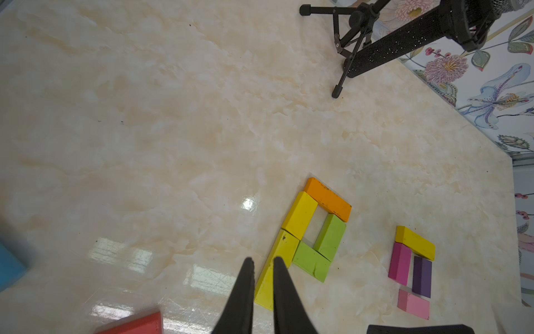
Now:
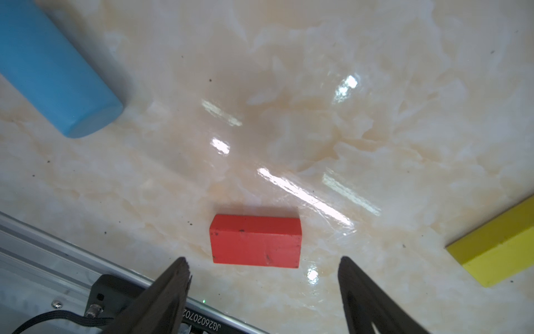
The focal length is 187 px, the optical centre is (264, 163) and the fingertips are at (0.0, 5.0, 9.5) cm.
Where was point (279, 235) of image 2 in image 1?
[143, 326]
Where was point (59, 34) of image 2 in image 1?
out of view
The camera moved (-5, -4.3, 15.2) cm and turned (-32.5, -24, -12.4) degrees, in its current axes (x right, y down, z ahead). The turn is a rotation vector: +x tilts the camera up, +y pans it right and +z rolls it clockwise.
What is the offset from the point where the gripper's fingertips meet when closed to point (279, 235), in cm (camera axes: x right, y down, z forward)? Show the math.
In image 1: (143, 326)
Lens distortion: small, but non-square pixels can throw off triangulation
Depth ~ 12.0 cm
Right of the camera ~ 1.0 cm
Down from the camera ~ 4.4 cm
Offset = (right, down, depth) - fingertips = (1.0, 4.4, 12.0) - (0.0, 5.0, 9.5) = (1.0, -0.6, 2.5) cm
Would the fingertips close on that exact spot? no
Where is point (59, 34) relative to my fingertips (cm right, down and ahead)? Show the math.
In image 1: out of view, so can't triangulate
Depth ~ 8.9 cm
Right of the camera ~ -9.7 cm
Down from the camera ~ -5.7 cm
Offset = (right, down, depth) - fingertips = (-9.7, -5.7, 8.9) - (0.0, 5.0, 9.5) = (-9.7, -10.7, -0.6) cm
Would the fingertips close on that exact spot? no
